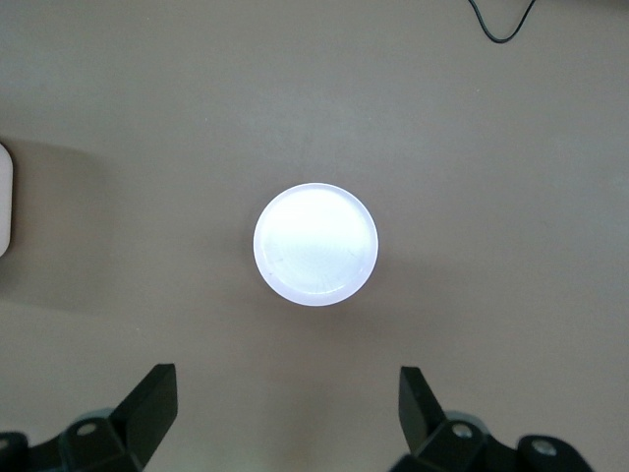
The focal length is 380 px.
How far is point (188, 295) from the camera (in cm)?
60.3
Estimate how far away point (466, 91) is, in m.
0.547
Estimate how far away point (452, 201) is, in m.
0.569
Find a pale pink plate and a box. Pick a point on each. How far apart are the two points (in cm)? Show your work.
Pale pink plate: at (314, 245), depth ≈ 58.0 cm
Box: at (5, 197), depth ≈ 57.1 cm
Gap in the image plane ≈ 47.5 cm
Depth gap = 58.0 - 57.1 = 0.9 cm
Straight-line distance = sqrt(gap in the image plane^2 + depth gap^2) = sqrt(47.5^2 + 0.9^2) = 47.5 cm
